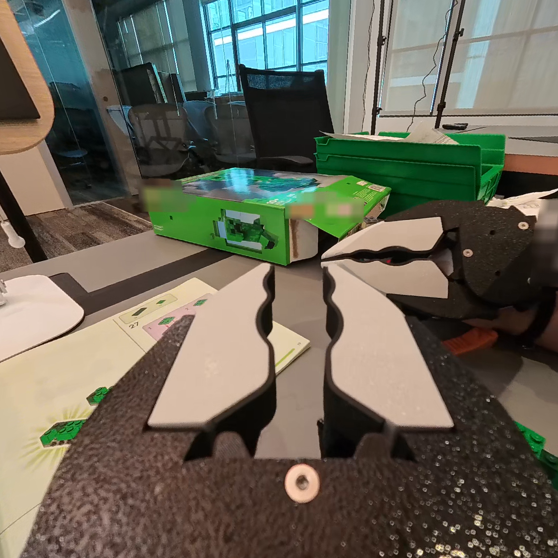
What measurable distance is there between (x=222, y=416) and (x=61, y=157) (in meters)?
3.950

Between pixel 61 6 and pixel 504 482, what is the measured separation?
4.284m

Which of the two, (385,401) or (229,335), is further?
(229,335)

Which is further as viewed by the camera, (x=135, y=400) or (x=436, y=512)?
(x=135, y=400)

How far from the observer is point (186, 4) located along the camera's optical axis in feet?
16.048

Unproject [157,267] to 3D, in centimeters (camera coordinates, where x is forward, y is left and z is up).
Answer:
(38.6, 15.7, 1.4)

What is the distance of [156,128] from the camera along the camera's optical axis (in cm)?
329.4

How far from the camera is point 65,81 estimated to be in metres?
2.989

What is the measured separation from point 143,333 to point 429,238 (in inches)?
10.04

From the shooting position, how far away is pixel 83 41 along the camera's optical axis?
299.5 centimetres

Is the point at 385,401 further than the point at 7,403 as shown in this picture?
No

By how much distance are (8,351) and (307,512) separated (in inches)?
12.34

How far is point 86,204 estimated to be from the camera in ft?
11.093

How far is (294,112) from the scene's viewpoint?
1272mm

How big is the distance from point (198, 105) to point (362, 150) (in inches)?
144.44

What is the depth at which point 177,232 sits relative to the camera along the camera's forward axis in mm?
455

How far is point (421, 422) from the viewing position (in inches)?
2.37

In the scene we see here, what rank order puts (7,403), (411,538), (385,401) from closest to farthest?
(411,538) < (385,401) < (7,403)

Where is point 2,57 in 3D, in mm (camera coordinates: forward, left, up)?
(251, 220, 177)

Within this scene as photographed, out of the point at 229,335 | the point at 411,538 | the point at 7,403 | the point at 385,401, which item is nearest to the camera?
the point at 411,538

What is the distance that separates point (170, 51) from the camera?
199.46 inches

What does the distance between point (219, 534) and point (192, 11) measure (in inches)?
265.83

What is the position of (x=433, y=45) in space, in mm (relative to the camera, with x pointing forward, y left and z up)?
(3252, -1828, 2722)
